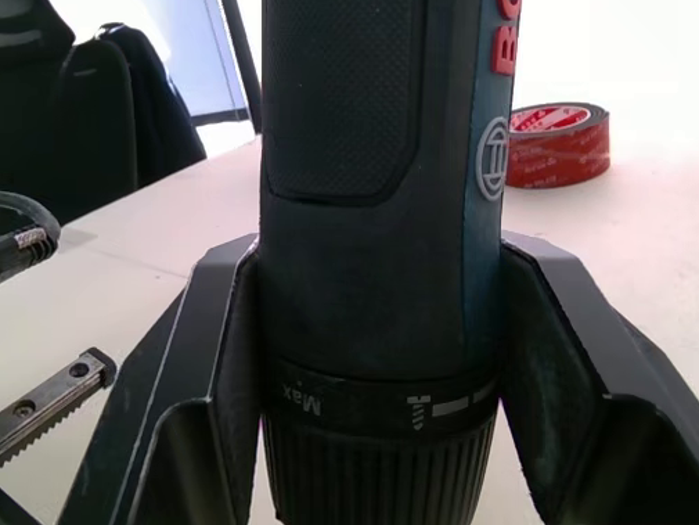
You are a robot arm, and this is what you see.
How do the point at (346, 261) and the point at (180, 126) compare, which is closer to the camera?
The point at (346, 261)
The point at (385, 277) is how far from the camera?
70 mm
Is the point at (447, 75) out past 100 mm from the camera?
No
